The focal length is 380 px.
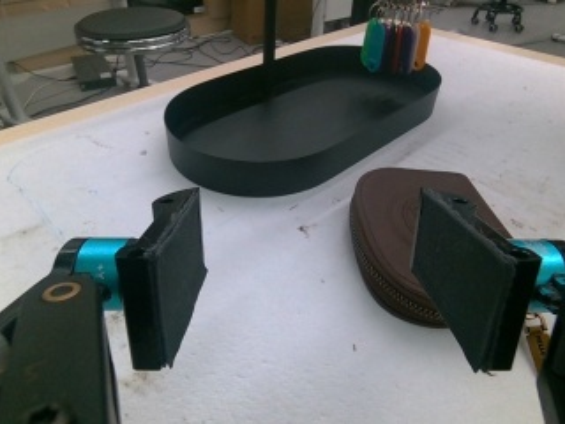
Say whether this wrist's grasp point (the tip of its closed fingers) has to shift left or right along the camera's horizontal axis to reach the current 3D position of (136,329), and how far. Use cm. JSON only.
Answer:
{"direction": "left", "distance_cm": 3.7}

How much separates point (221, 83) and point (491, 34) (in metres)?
3.08

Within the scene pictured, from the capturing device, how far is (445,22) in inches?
117.38

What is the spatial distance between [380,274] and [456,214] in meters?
0.11

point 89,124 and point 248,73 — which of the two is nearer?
point 89,124

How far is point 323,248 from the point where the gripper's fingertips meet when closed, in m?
0.13

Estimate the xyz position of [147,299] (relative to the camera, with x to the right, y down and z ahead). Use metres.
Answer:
(-0.027, 0.017, 0.075)

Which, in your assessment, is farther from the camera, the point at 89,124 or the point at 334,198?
the point at 89,124

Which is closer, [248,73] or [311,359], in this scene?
[311,359]

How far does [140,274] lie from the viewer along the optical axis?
0.07 m

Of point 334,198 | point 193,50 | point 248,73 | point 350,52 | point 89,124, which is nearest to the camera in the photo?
point 334,198

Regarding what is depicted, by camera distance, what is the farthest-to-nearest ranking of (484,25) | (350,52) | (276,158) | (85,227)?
(484,25) > (350,52) > (276,158) > (85,227)

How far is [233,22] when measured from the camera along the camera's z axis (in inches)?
101.79

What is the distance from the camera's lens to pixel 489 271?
77mm

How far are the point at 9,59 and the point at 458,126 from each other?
1.68 m

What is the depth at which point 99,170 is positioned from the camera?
296mm

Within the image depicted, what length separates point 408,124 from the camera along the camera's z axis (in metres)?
0.35

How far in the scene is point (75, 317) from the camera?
61mm

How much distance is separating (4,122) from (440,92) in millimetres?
1784

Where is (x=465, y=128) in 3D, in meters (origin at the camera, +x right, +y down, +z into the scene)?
(0.173, -0.079, 0.364)

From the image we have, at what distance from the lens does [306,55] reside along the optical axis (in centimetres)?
42.7

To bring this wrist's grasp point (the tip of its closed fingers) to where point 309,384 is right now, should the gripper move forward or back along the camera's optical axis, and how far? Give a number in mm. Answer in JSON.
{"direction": "forward", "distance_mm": 58}

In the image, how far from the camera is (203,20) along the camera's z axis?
253.8 centimetres

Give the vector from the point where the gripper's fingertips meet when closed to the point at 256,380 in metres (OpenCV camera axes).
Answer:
(-0.019, 0.069, 0.059)

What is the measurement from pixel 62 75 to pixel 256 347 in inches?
91.05

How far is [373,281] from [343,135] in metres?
0.18

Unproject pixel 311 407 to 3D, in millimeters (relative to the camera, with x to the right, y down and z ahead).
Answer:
(12, 84, 164)
